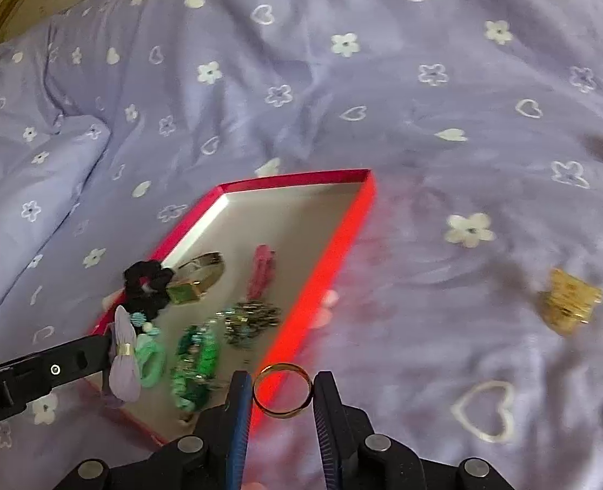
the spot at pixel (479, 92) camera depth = 38.5 cm
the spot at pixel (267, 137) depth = 48.8 cm
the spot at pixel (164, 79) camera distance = 55.4 cm
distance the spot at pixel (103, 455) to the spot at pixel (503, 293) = 30.1 cm
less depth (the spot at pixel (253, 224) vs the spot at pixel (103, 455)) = The spot at pixel (103, 455)
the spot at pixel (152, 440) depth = 17.5 cm
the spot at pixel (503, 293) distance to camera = 19.7 cm
